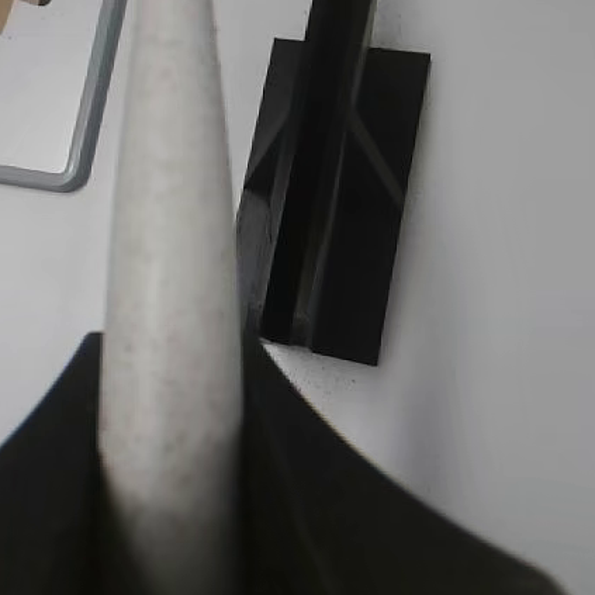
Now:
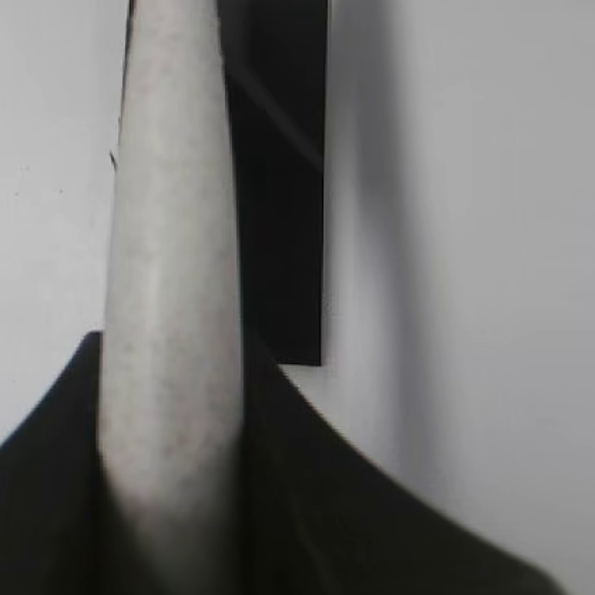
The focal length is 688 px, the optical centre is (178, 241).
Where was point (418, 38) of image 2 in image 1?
[500, 108]
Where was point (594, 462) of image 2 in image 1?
[586, 474]
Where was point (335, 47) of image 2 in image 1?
[429, 103]
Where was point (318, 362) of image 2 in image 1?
[375, 363]
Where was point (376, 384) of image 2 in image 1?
[419, 386]
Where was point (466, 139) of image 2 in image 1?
[527, 199]
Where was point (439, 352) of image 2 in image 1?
[475, 368]
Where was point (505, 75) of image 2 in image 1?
[569, 150]
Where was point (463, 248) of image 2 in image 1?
[509, 288]
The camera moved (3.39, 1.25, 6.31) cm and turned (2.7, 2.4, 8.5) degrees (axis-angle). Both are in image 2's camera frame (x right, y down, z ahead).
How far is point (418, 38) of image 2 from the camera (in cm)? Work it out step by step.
In image 1: (500, 108)
Lens distortion: small
Corrected for the turn = (500, 108) rotated by (-2.7, -2.4, -8.5) degrees = (443, 101)
Parallax in y = 101 - 38 = 63 px
Pixels from centre = 101 - 241 = -140 px
Depth = (focal length · move down - pixels from centre · move ahead) / parallax = (688 · 1.25 - (-140) · 6.31) / 63 = (860 - (-883.4)) / 63 = 1743.4 / 63 = 27.7 cm
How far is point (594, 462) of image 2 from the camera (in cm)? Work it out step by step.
In image 1: (586, 474)
Lens distortion: small
Corrected for the turn = (586, 474) rotated by (-2.7, -2.4, -8.5) degrees = (585, 444)
Parallax in y = 444 - 462 = -18 px
Pixels from centre = 444 - 241 = 203 px
Depth = (focal length · move down - pixels from centre · move ahead) / parallax = (688 · 1.25 - 203 · 6.31) / (-18) = (860 - 1280.93) / (-18) = -420.93 / (-18) = 23.4 cm
